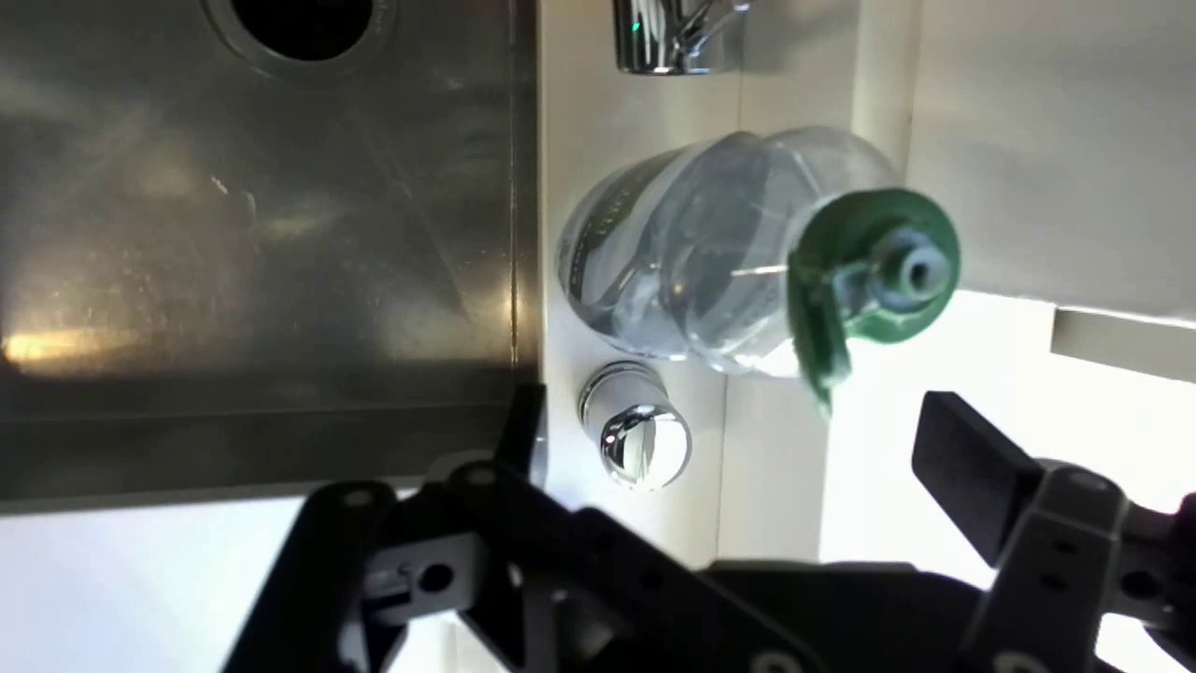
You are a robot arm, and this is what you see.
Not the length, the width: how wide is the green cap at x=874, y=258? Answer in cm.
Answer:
2.7 cm
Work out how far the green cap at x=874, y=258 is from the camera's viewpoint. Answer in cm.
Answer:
12.0 cm
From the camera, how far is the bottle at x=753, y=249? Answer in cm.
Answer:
14.7 cm
